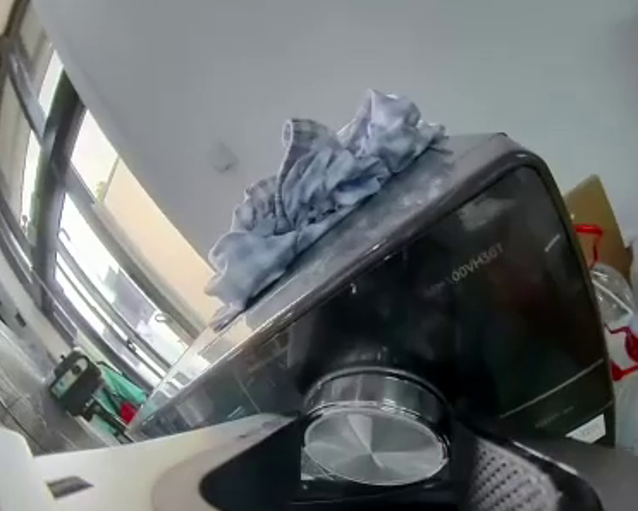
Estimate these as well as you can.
From this vantage point, how far off is the point at (138, 246)? (in mm)
Answer: Roughly 1616 millimeters.
What's the distance from my viewpoint to the point at (298, 417)? (in mm)
Answer: 85 millimeters from the camera.
Is the point at (181, 303) farther from the camera than the point at (329, 98)?
Answer: Yes.
How far is the point at (157, 344) from where the picture was taken? (in mm)
Answer: I'd estimate 2003 millimeters.
The point at (298, 417) from the point at (157, 344), distance? (in mm)
Answer: Roughly 2439 millimeters.
distance camera the point at (503, 269)
(in mm)
Answer: About 72 millimeters from the camera.
Is the point at (239, 305) less than 100 millimeters from the camera?
Answer: No.
